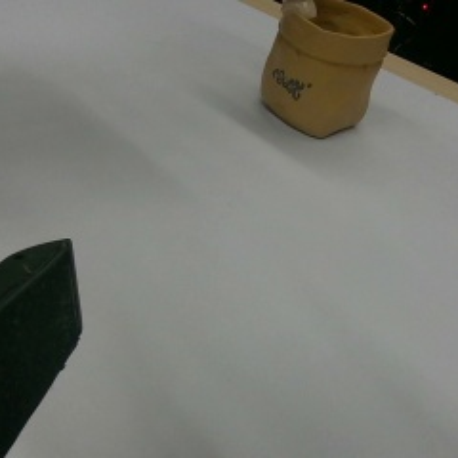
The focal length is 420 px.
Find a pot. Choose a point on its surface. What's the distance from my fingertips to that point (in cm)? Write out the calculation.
Where the fingertips would meet: at (276, 252), depth ≈ 11.2 cm
Pot: at (325, 63), depth ≈ 27.3 cm
Ahead = object depth - fingertip depth = 27.3 - 11.2 = 16.1 cm
Right of the fingertips ≈ 4.5 cm
Down from the fingertips ≈ -11.5 cm
Total distance = √(ahead² + right² + down²) = √(16.1² + 4.5² + (-11.5)²) = 20.3 cm
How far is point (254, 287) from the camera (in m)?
0.20
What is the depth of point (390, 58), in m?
0.50
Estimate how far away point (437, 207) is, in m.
0.27
